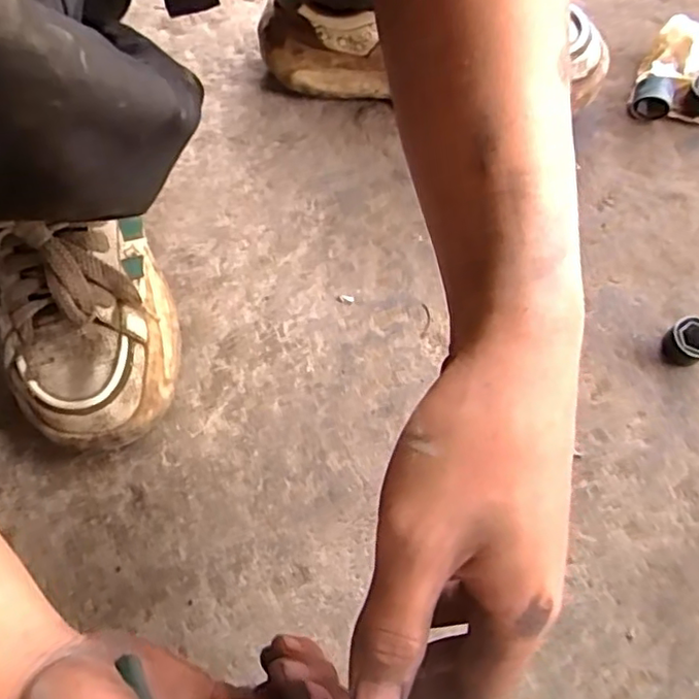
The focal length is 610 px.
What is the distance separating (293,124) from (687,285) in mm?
327

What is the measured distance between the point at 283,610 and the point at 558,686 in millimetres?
169

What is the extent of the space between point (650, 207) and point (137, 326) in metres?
0.378

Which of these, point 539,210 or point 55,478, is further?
point 55,478

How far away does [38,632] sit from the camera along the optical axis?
0.236m

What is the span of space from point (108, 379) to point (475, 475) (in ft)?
0.893

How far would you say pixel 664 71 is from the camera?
0.473 metres

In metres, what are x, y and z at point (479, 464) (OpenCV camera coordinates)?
(0.037, 0.033, 0.172)

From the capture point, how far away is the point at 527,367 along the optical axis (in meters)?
0.174

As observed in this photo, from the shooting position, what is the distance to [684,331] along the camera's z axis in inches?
15.85

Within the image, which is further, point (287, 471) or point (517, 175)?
point (287, 471)

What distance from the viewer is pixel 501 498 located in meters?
0.172

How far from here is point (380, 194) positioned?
47.4 cm

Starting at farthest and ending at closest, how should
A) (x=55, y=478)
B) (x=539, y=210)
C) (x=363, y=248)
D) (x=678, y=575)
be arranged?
(x=363, y=248), (x=55, y=478), (x=678, y=575), (x=539, y=210)

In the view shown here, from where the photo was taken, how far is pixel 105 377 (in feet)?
1.232

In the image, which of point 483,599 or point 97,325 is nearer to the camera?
point 483,599

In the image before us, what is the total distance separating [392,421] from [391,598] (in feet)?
0.765

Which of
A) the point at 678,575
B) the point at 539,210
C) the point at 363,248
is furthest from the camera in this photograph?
the point at 363,248

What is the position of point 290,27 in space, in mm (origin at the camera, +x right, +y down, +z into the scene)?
(-44, -243, 467)

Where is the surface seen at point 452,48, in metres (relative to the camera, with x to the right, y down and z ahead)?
(0.035, -0.102, 0.208)

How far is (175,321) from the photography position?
436 mm

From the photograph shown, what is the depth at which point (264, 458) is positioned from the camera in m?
0.407

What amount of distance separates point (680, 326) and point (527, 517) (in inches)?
11.67
